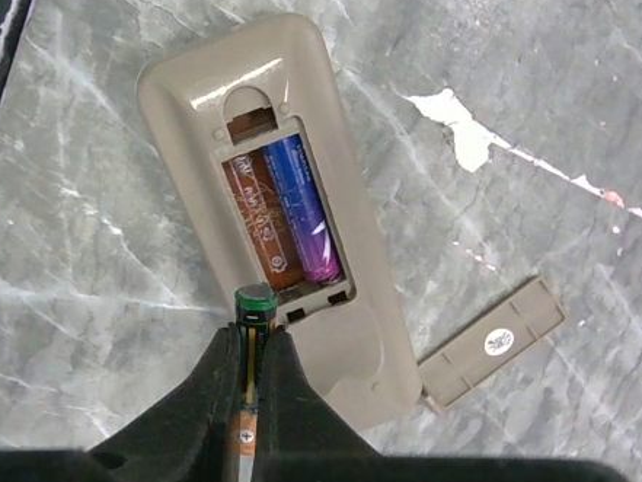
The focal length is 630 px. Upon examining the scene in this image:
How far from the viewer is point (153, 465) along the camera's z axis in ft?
0.23

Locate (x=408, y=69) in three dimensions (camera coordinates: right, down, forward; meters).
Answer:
(0.024, -0.049, 0.183)

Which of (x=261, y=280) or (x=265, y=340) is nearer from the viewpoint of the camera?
(x=265, y=340)

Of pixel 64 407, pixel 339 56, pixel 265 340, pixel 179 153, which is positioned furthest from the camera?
pixel 64 407

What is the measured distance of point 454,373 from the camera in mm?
228

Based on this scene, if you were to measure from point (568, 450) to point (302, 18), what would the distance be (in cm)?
20.4

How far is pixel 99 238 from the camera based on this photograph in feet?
0.59

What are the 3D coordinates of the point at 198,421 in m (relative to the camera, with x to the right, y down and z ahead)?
(-0.018, 0.026, 0.089)

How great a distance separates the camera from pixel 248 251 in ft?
0.55

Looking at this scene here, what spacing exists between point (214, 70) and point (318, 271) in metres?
0.06

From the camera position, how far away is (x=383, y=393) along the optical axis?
19.9cm

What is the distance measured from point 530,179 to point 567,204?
0.02 meters

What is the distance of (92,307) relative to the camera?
186 mm

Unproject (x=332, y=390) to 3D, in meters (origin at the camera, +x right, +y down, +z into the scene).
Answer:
(0.003, 0.046, 0.192)

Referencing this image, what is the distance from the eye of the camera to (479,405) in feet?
0.78

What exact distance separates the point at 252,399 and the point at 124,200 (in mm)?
95

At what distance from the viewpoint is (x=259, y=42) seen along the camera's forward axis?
15.1 centimetres

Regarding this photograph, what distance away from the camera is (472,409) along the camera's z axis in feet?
0.78

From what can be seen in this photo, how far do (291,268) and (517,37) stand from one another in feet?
0.30

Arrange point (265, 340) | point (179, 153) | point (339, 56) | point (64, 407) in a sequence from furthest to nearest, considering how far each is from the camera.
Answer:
point (64, 407) > point (339, 56) > point (179, 153) > point (265, 340)

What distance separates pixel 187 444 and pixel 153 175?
4.36 inches

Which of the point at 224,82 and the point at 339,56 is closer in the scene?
the point at 224,82

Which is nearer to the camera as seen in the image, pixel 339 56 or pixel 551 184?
pixel 339 56
